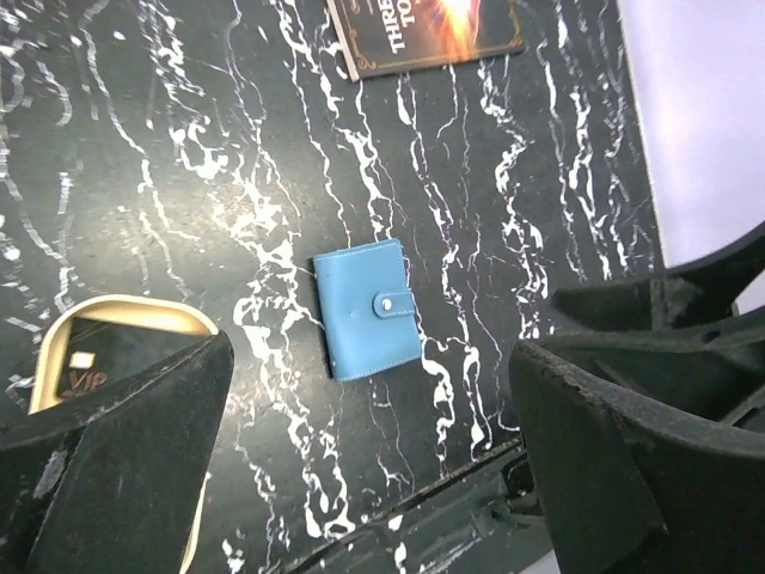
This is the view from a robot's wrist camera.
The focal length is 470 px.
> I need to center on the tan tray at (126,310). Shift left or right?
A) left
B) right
A
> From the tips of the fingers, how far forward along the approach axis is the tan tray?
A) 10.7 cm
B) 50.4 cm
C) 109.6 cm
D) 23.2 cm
A
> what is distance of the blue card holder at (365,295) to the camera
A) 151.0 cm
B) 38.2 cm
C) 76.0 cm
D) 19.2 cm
B
